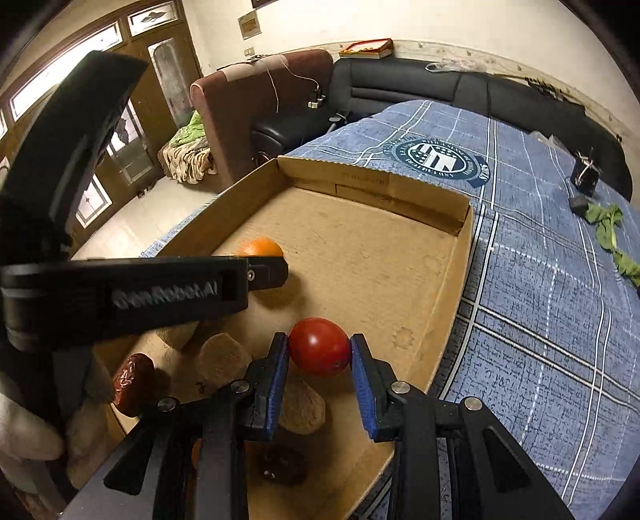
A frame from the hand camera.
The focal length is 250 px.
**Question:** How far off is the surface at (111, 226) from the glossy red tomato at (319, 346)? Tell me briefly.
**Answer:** Roughly 3151 mm.

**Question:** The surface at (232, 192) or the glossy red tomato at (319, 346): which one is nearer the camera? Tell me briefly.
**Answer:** The glossy red tomato at (319, 346) is the nearer one.

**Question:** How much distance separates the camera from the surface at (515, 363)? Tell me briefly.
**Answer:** Roughly 117 mm from the viewpoint.

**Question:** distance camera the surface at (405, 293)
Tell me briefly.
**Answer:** Roughly 162 mm.

